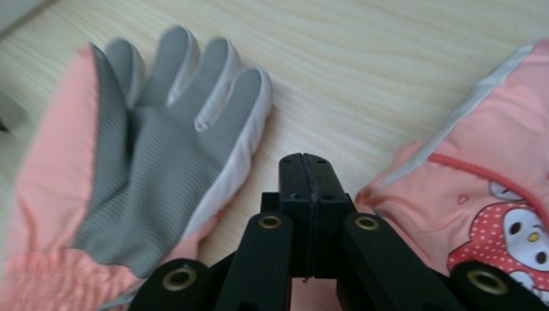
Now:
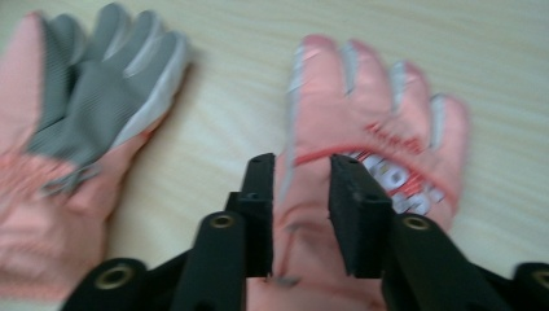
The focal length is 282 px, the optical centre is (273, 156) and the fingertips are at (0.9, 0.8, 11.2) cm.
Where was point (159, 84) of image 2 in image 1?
[239, 143]
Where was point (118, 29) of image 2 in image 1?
[184, 61]
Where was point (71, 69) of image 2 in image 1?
[130, 117]
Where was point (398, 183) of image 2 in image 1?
out of view
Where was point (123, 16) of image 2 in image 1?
[191, 45]
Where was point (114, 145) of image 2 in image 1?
[184, 237]
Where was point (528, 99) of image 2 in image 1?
out of view
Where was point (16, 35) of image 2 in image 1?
[65, 78]
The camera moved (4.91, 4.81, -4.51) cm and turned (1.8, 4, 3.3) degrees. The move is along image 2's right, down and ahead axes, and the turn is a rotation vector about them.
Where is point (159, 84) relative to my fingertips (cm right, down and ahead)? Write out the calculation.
Same point in image 1: (239, 143)
Lens distortion: small
With the camera's turn undone = (239, 143) rotated by (-1.8, -4, -3.3) degrees = (218, 154)
Shift in y = 154 - 84 = 70 px
Pixels from centre = 154 - 156 = -2 px
Depth = (focal length × move down - pixels from centre × move ahead) / shift = (282 × 4.81 - (-2) × (-4.51)) / 70 = (1356.42 - 9.02) / 70 = 1347.4 / 70 = 19.2 cm
Right of the camera = (x - centre x) × depth / focal length = (159 - 273) × 19.2 / 282 = -7.8 cm
Down from the camera = (y - centre y) × depth / focal length = (84 - 156) × 19.2 / 282 = -4.9 cm
Offset = (right, down, depth) - fingertips = (-7.8, -4.9, 19.2) - (0.9, 0.8, 11.2) = (-8.7, -5.7, 8.0) cm
Between the fingers? no
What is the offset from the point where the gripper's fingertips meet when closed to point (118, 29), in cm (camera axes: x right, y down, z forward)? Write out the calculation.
Same point in image 1: (184, 61)
Lens distortion: small
With the camera's turn undone = (184, 61) rotated by (-1.8, -4, -3.3) degrees = (158, 74)
Shift in y = 74 - 29 = 45 px
Pixels from centre = 74 - 156 = -82 px
Depth = (focal length × move down - pixels from centre × move ahead) / shift = (282 × 4.81 - (-82) × (-4.51)) / 45 = (1356.42 - 369.82) / 45 = 986.6 / 45 = 21.9 cm
Right of the camera = (x - centre x) × depth / focal length = (118 - 273) × 21.9 / 282 = -12.0 cm
Down from the camera = (y - centre y) × depth / focal length = (29 - 156) × 21.9 / 282 = -9.9 cm
Offset = (right, down, depth) - fingertips = (-12.0, -9.9, 21.9) - (0.9, 0.8, 11.2) = (-12.9, -10.7, 10.7) cm
Between the fingers? no
